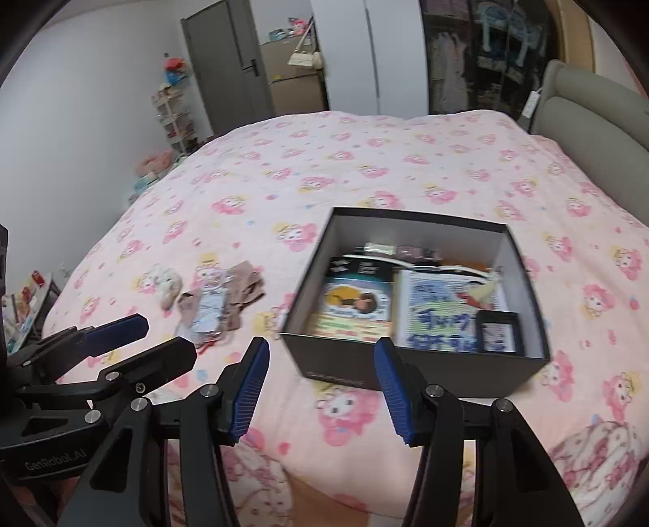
In the comparison between the spot at 474,148 and the spot at 294,434, the closer to the camera is the spot at 294,434.
The camera depth at the spot at 426,114 is 57.8 inches.
Of the spot at 289,349 and the spot at 494,108, the lower depth value goes to the spot at 289,349.
